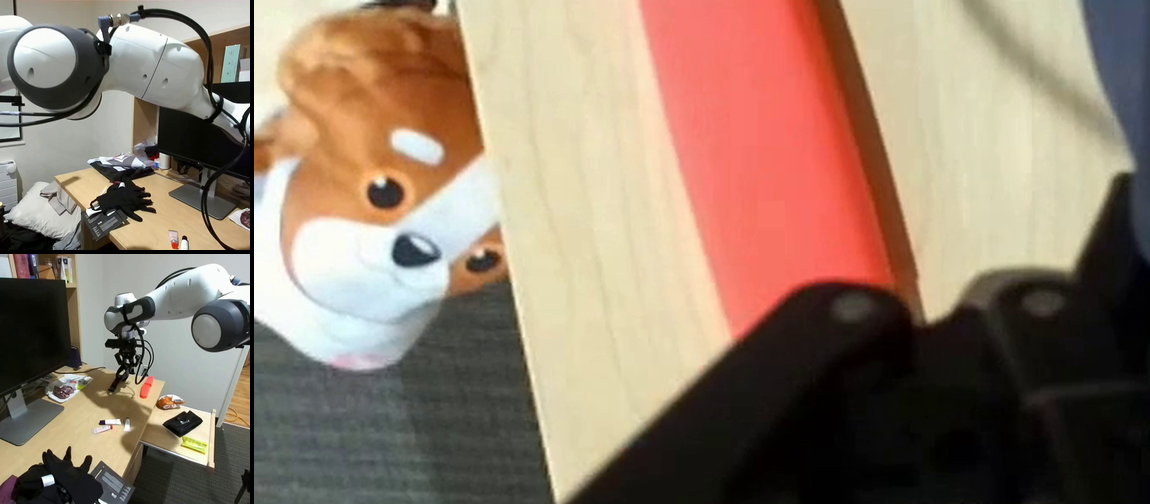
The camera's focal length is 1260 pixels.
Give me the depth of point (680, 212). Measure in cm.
In this image, the depth of point (680, 212) is roughly 31.5 centimetres.
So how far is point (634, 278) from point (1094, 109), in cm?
The distance of point (634, 278) from point (1094, 109) is about 12.4 centimetres.
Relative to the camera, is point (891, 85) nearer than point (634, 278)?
yes
